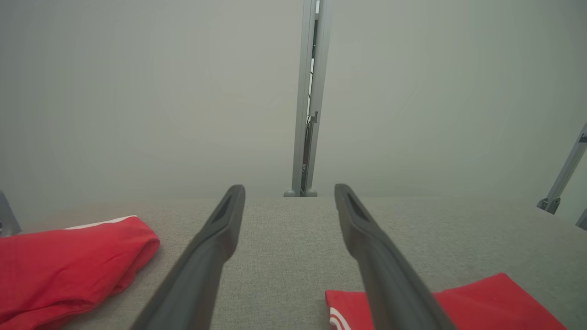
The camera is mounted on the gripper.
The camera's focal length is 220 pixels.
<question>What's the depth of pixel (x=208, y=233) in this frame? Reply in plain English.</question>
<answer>From the viewpoint of this photo, pixel (x=208, y=233) is 7 centimetres away.</answer>
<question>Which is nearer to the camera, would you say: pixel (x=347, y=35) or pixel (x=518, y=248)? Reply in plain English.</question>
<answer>The nearer to the camera, of pixel (x=347, y=35) and pixel (x=518, y=248), is pixel (x=518, y=248).</answer>
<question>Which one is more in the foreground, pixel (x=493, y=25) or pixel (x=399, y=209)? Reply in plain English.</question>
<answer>In the comparison between pixel (x=493, y=25) and pixel (x=399, y=209), the closer to the camera is pixel (x=399, y=209).</answer>
